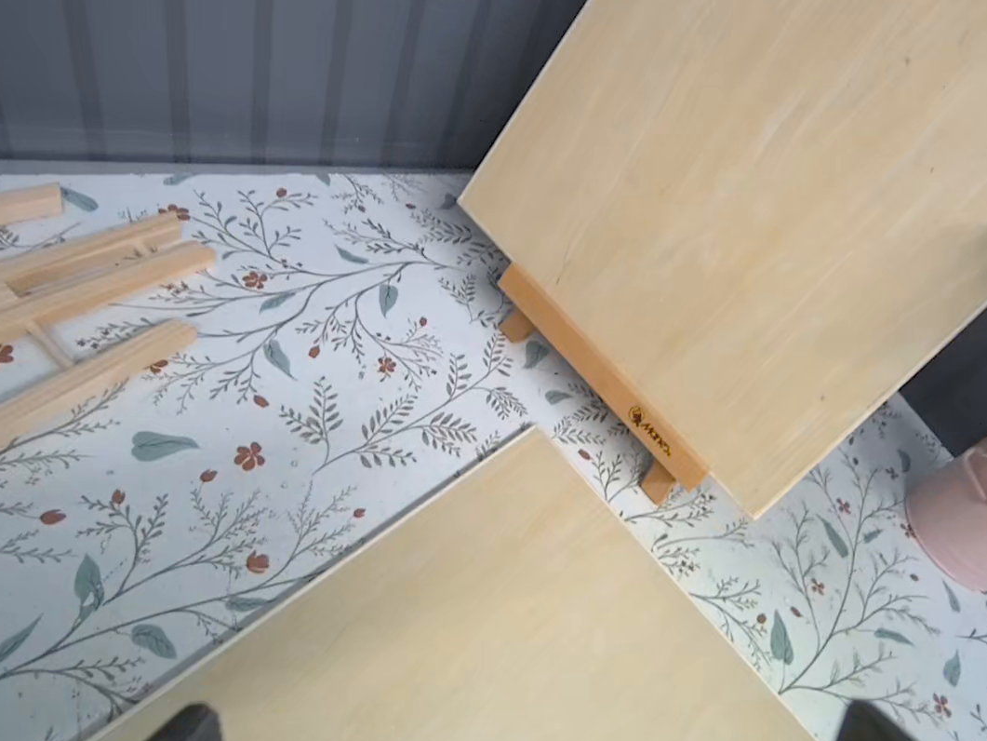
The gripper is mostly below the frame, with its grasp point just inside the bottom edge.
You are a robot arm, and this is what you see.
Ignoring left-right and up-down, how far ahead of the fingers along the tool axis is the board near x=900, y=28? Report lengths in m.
0.312 m
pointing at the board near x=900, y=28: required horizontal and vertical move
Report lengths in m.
0.199 m right / 0.094 m up
